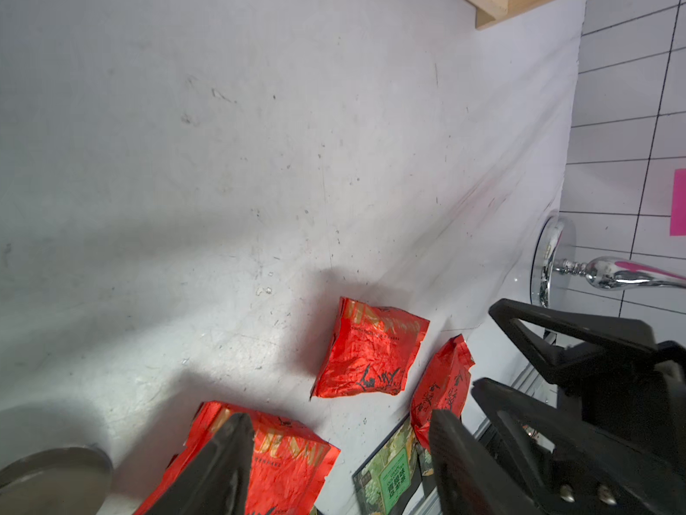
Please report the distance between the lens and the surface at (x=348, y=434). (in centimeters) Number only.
21.1
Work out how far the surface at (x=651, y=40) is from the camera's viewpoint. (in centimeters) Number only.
43.6
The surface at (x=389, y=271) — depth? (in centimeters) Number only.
21.4
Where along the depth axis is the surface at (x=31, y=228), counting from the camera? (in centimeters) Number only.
8.6
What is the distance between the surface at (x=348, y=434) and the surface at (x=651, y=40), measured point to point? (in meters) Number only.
0.645
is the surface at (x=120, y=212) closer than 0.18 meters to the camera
Yep.
